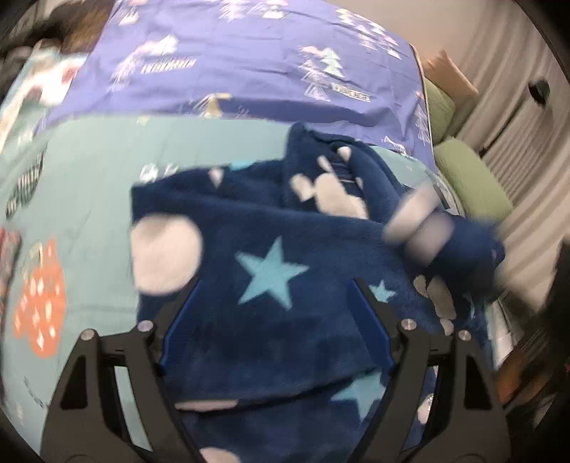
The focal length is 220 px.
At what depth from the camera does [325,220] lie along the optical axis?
0.189 m

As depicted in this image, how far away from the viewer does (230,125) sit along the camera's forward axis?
0.307 m

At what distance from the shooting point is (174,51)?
47.4 cm

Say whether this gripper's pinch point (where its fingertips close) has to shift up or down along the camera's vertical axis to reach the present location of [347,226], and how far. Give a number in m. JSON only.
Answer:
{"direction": "up", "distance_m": 0.033}

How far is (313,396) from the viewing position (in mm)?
112

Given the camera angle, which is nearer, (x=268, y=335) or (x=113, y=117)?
(x=268, y=335)

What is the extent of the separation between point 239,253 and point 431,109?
126.1 cm

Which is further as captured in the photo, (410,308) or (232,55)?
(232,55)

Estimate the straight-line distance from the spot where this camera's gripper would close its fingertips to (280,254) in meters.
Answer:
0.041

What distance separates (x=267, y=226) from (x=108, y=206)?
0.166 metres

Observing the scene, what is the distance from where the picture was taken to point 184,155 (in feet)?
0.776

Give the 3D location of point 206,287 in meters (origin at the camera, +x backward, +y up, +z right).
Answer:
(-0.138, -0.042, -0.046)

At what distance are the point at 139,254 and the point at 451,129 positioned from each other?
162.0 centimetres

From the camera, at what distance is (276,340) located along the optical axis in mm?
134

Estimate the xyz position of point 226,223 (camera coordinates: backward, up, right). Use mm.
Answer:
(-160, 1, -37)

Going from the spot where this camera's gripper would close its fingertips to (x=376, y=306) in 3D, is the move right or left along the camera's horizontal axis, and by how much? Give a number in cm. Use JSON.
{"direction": "right", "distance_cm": 4.5}

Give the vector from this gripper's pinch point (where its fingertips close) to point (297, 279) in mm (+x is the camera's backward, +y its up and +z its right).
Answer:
(-33, -7, 17)

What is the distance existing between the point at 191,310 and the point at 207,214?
0.083m

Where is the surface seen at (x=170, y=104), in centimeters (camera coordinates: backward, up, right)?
(-38.9, 26.6, -23.2)

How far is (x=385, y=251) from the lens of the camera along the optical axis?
0.629 feet

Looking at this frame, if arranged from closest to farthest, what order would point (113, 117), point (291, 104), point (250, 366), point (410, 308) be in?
point (250, 366), point (410, 308), point (113, 117), point (291, 104)

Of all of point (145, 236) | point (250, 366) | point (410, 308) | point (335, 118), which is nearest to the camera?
point (250, 366)

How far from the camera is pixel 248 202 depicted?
180 mm

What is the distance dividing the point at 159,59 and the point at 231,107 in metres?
0.349

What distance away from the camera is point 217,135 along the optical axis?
27.9 cm

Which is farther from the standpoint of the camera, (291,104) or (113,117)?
(291,104)

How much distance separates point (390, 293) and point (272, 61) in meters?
0.672
